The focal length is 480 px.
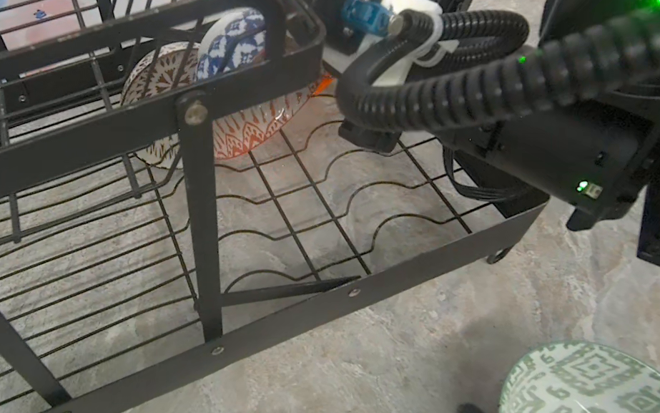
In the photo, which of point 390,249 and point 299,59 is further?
point 390,249

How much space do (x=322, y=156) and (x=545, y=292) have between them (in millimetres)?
200

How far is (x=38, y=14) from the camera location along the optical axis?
447 millimetres

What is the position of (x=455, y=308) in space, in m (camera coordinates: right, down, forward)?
(0.088, 0.070, 0.405)

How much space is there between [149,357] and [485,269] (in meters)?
0.27

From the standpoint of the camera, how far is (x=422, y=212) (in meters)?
0.45

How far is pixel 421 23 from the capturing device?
0.731 feet

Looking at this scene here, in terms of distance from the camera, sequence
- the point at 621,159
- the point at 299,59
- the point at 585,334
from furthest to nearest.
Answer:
the point at 585,334 → the point at 621,159 → the point at 299,59

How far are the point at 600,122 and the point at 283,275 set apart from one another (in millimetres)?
219

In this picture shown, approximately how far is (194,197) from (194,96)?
4.9 centimetres

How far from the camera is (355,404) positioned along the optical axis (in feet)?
1.16

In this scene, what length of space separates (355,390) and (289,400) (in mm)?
46

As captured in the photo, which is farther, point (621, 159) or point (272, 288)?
point (272, 288)

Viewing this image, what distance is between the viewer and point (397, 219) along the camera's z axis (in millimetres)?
440

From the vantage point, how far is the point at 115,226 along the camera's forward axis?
0.39 metres

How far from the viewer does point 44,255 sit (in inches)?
14.45

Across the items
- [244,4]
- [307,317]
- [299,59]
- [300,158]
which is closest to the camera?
[244,4]

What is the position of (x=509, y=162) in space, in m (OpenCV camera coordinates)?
(0.084, -0.022, 0.263)

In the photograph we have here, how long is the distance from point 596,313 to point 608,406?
0.258 ft

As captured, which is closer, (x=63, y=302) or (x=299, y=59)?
(x=299, y=59)

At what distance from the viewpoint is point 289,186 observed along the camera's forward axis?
1.451ft

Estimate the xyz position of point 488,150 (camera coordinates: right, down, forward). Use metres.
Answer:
(0.076, -0.028, 0.267)

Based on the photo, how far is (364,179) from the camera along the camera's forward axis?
0.46 metres
